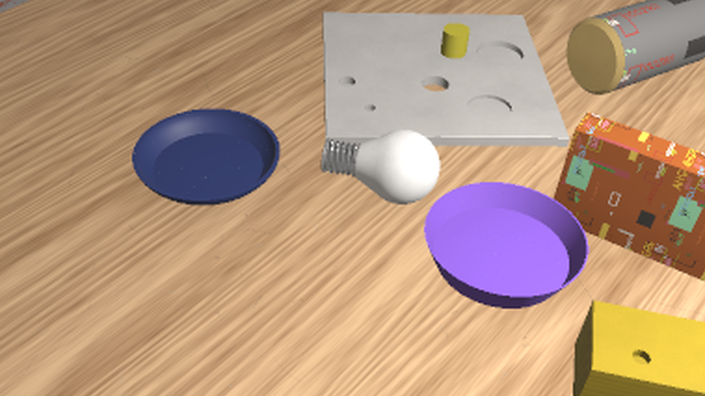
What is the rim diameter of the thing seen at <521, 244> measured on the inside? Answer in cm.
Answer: ~11cm
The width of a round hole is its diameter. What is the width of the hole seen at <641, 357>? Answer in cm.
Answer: ~1cm
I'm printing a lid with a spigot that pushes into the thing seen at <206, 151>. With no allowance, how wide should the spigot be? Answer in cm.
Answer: ~10cm
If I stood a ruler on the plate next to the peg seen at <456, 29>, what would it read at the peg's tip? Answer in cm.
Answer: ~2cm
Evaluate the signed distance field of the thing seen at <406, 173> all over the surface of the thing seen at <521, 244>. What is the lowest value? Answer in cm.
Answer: ~1cm
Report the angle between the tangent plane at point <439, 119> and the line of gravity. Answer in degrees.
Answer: ~90 deg
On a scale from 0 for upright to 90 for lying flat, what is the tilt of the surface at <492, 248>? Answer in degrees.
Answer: ~90 deg
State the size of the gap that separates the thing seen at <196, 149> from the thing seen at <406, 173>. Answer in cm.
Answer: ~3cm
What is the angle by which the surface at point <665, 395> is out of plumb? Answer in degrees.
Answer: ~1 deg
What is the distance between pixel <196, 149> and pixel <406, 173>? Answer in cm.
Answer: ~18cm
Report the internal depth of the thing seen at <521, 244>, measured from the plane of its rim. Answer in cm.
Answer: ~2cm
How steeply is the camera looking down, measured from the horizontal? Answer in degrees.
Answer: ~42 deg
